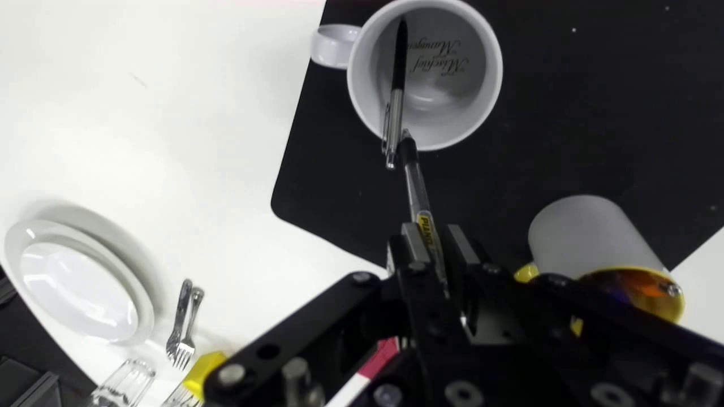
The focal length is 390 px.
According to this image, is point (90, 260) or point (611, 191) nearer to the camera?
point (611, 191)

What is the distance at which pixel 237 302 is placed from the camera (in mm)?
522

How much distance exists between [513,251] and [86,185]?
1.646 feet

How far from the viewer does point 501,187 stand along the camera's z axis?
0.347 metres

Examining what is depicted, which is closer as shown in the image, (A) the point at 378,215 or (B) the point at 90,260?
(A) the point at 378,215

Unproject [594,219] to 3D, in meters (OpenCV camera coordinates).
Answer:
(0.185, 0.013, 0.300)

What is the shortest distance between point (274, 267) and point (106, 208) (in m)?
0.230

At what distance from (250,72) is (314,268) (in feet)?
0.745

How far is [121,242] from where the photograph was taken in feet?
1.702

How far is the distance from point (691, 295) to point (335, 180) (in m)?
0.349

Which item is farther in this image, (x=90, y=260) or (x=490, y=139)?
(x=90, y=260)

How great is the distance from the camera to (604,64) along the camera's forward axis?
28.2 centimetres

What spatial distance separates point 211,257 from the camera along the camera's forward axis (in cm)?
49.0

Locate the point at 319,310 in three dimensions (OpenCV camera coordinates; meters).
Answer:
(-0.010, 0.030, 0.108)

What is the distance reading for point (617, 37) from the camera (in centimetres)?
27.2

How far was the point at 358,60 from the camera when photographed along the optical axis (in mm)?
235

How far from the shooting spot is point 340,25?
0.305 m

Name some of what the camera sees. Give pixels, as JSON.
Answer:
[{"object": "slim clear pen", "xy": [417, 193]}]
